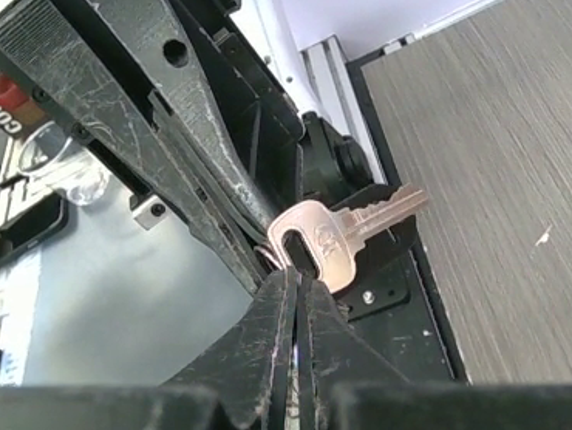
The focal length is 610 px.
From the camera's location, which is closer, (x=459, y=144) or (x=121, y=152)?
(x=121, y=152)

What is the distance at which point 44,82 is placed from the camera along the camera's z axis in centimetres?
18.8

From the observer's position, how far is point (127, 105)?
7.39 inches

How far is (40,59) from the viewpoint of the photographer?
187 mm

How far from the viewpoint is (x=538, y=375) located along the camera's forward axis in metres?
0.446

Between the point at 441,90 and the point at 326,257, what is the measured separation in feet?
1.741

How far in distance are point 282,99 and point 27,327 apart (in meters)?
0.629

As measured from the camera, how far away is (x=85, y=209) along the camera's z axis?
0.825m

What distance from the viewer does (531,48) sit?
24.72 inches

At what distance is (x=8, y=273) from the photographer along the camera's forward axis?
823mm

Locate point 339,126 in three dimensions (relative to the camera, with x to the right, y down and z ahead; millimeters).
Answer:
(60, -100, 682)

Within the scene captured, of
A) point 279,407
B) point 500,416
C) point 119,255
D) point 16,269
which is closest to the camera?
point 500,416

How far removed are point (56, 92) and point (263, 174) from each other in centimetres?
7.2

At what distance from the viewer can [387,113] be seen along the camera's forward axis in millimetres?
671

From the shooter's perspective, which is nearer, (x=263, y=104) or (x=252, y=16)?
(x=263, y=104)

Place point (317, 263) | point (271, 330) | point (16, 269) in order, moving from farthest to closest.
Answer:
point (16, 269) > point (317, 263) > point (271, 330)

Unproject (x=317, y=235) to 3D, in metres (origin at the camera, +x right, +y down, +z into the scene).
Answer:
(0.009, 0.006, 0.168)

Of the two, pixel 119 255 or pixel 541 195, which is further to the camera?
pixel 119 255

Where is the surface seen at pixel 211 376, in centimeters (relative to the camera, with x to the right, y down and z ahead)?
(-1.0, 2.3, 8.5)

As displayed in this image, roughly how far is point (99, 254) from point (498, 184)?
480mm

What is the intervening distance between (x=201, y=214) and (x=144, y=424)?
5.91 inches

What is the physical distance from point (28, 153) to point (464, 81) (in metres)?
0.689

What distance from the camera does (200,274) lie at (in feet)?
2.168
